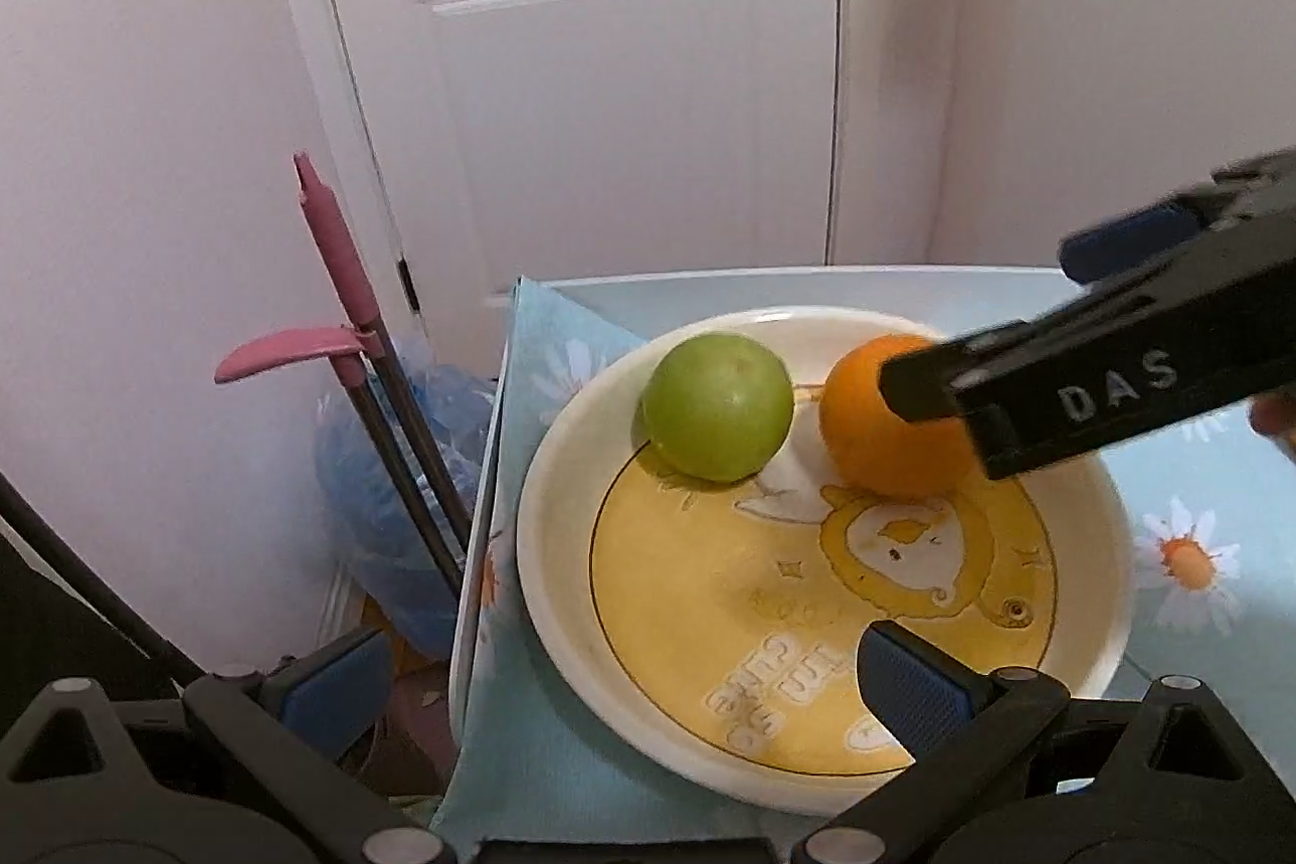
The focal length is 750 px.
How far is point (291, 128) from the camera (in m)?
0.982
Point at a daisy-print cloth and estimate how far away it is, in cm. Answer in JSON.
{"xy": [1263, 597], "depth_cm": 21.8}
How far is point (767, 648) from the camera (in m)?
0.229
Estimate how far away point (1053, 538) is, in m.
0.238
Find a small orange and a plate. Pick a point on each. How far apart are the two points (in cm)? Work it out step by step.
Small orange: at (888, 457), depth ≈ 24.0 cm
Plate: at (704, 616), depth ≈ 23.9 cm
Gap across the image ≈ 8.1 cm
Depth gap = 24.0 - 23.9 = 0.1 cm
Distance = √(gap across the image² + depth gap²) = √(8.1² + 0.1²) = 8.1 cm
